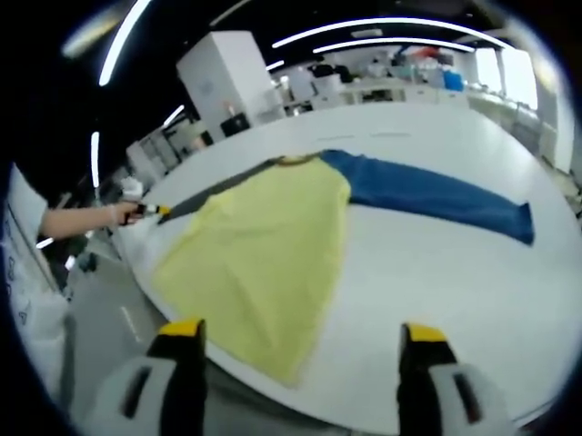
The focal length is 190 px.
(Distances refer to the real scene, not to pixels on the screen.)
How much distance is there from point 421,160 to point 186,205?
63.4cm

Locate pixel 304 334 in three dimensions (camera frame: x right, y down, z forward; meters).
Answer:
(0.004, 0.090, 0.155)

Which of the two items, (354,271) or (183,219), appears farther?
(183,219)

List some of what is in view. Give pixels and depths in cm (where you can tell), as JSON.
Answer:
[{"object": "garment", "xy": [264, 250], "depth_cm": 25.5}, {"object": "black sleeve", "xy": [206, 194]}, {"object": "blue sleeve", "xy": [436, 202], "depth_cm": 21.2}]

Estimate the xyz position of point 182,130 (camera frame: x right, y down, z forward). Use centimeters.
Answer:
(-340.1, -303.6, 415.2)

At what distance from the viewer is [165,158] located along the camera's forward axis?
4.441 m

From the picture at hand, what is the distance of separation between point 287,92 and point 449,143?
2.569 m

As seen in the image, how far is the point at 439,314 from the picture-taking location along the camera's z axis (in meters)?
0.124

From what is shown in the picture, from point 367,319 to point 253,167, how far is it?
1.634 feet

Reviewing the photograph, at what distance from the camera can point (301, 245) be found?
238 millimetres

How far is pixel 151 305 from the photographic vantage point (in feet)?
0.825

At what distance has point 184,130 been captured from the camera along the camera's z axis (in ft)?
13.614

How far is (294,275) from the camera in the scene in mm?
209

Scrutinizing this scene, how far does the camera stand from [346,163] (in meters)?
0.351

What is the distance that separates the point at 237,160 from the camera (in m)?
0.660

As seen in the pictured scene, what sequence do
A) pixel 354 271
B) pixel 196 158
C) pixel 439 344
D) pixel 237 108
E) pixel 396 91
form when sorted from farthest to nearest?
pixel 396 91 → pixel 237 108 → pixel 196 158 → pixel 354 271 → pixel 439 344

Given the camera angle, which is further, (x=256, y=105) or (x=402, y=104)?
(x=256, y=105)

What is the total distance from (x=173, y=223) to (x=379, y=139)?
0.608 metres
